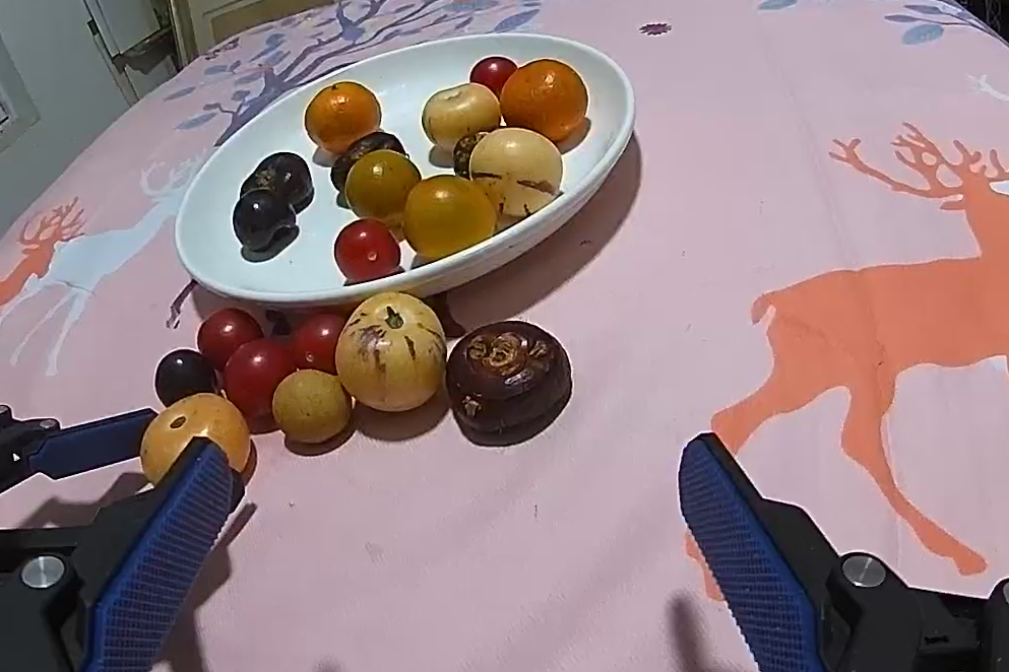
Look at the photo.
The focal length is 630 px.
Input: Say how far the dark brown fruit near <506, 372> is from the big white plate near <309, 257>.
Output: Somewhere around 0.145 m.
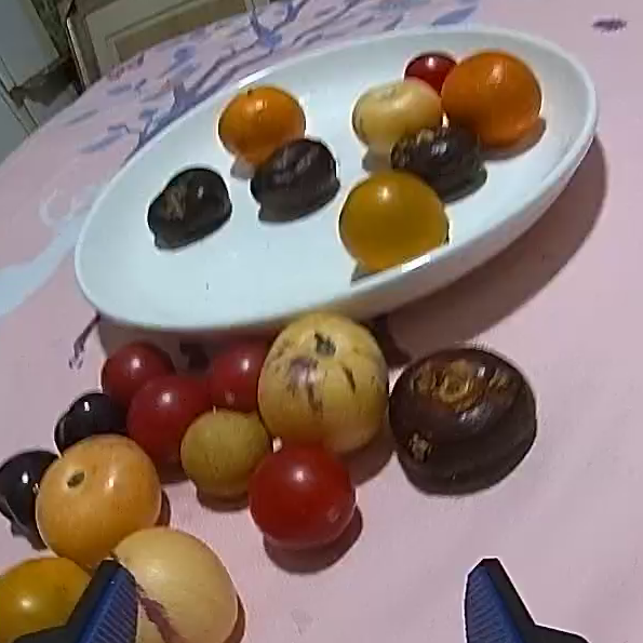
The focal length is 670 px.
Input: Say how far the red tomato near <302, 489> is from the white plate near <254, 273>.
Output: Somewhere around 0.136 m.
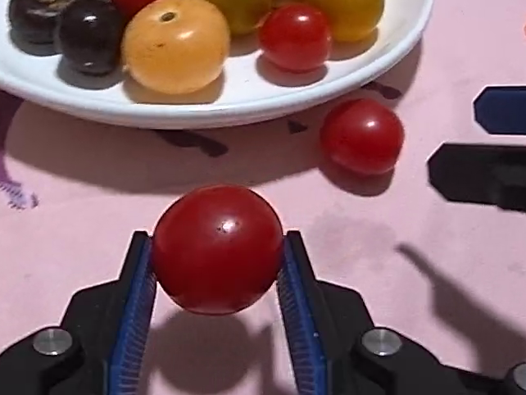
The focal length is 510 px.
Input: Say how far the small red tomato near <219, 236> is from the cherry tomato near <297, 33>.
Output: Somewhere around 0.113 m.
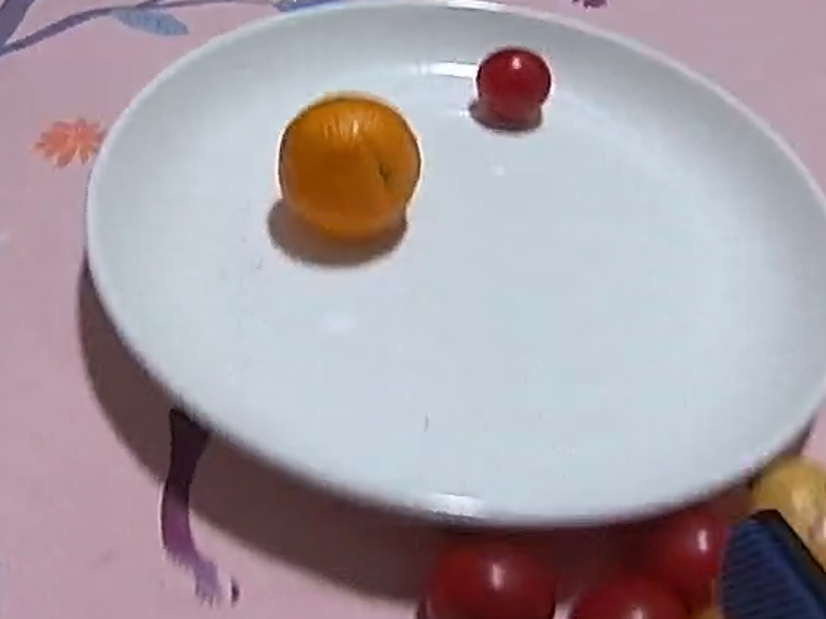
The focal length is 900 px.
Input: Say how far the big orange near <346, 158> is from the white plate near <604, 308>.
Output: Somewhere around 0.099 m.
